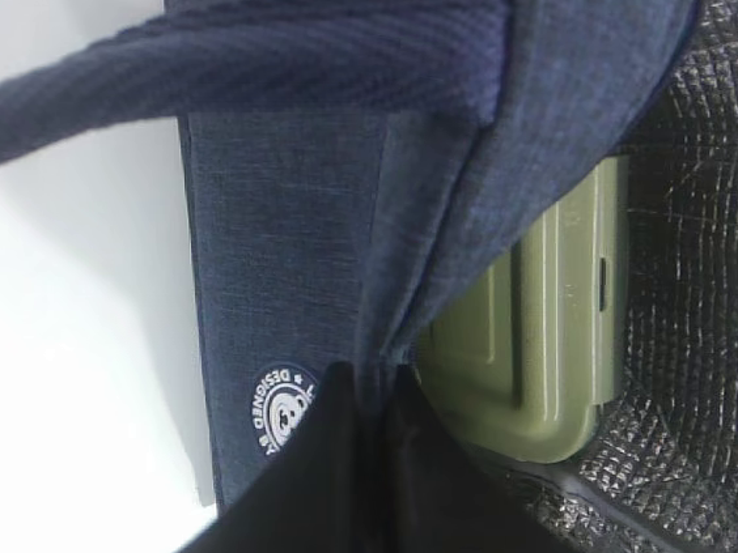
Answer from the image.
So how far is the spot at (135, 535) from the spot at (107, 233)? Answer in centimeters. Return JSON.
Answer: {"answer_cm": 12.1}
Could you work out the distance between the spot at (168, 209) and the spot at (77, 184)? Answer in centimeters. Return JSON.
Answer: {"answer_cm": 3.3}
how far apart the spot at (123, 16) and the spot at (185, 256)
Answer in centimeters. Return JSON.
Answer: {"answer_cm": 8.9}
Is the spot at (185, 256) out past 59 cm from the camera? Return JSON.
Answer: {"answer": false}
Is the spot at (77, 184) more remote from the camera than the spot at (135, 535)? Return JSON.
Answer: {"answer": false}
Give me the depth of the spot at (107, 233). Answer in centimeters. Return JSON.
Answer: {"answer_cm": 23.1}
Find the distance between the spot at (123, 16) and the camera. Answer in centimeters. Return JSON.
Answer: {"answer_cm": 22.0}
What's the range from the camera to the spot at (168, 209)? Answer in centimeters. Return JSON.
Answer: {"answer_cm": 24.2}
